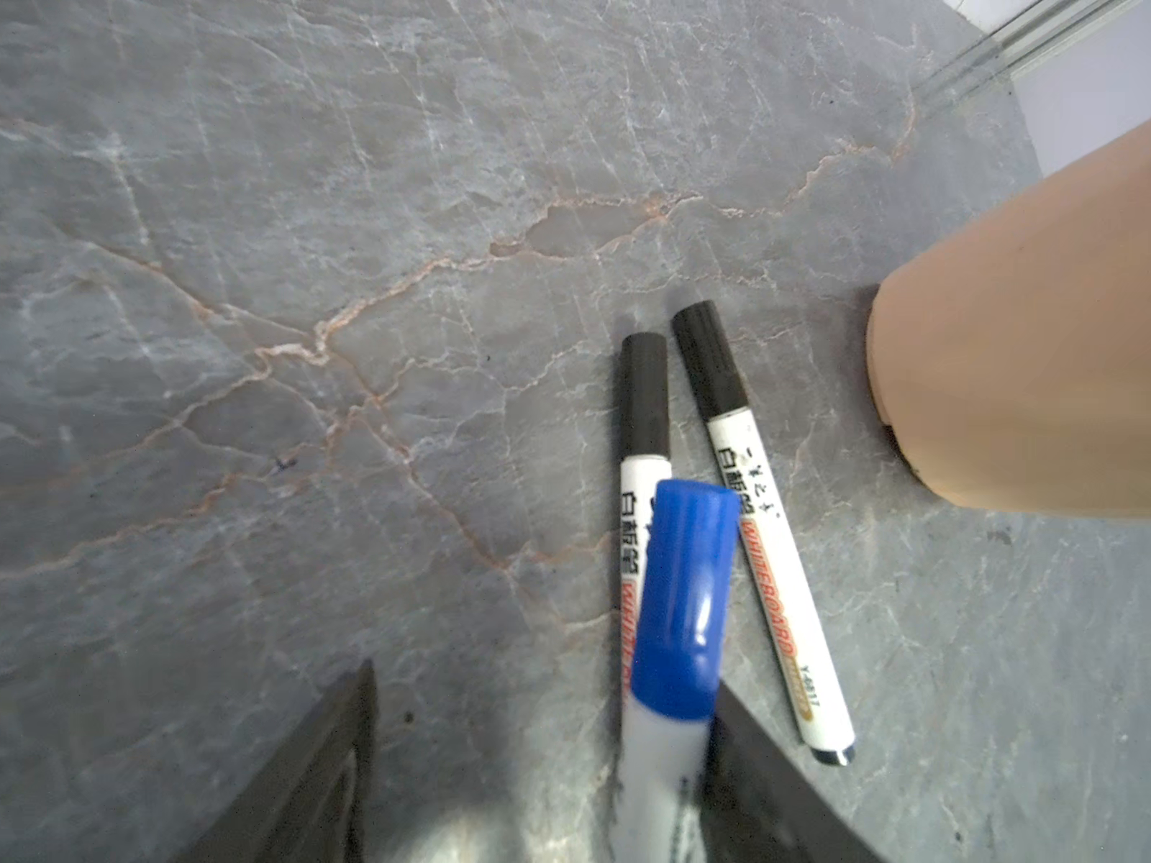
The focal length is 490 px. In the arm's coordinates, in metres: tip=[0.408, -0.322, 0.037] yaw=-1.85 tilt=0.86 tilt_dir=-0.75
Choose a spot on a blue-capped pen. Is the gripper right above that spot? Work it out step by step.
Blue-capped pen: pixel (678, 598)
Spot straight below the gripper: (473, 686)
Offset right in the image ≈ 0.012 m
Offset up in the image ≈ 0.020 m
Image right, in the arm's axes = (cos(yaw), sin(yaw)) = (cos(-1.85), sin(-1.85)) = (-0.276, -0.961)
Image up, in the arm's axes = (-sin(yaw), cos(yaw)) = (0.961, -0.276)
Move = offset right × image right + offset up × image up = 0.012 × (-0.276, -0.961) + 0.020 × (0.961, -0.276) = (0.016, -0.017) m
New position = tip + move = (0.408, -0.322) + (0.016, -0.017) = (0.424, -0.339) m
Length of the move = √(0.016² + (-0.017)²) = 0.023 m
Lined up (within 0.02 m)? 0.023 ≥ 0.02, so no
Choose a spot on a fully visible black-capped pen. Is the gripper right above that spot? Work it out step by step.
Fully visible black-capped pen: pixel (771, 551)
Spot straight below the gripper: (473, 686)
Offset right in the image ≈ 0.093 m
Offset up in the image ≈ 0.029 m
Image right, in the arm's axes = (cos(yaw), sin(yaw)) = (cos(-1.85), sin(-1.85)) = (-0.276, -0.961)
Image up, in the arm's axes = (-sin(yaw), cos(yaw)) = (0.961, -0.276)
Move = offset right × image right + offset up × image up = 0.093 × (-0.276, -0.961) + 0.029 × (0.961, -0.276) = (0.002, -0.097) m
New position = tip + move = (0.408, -0.322) + (0.002, -0.097) = (0.410, -0.419) m
Length of the move = √(0.002² + (-0.097)²) = 0.097 m
Lined up (within 0.02 m)? 0.097 ≥ 0.02, so no
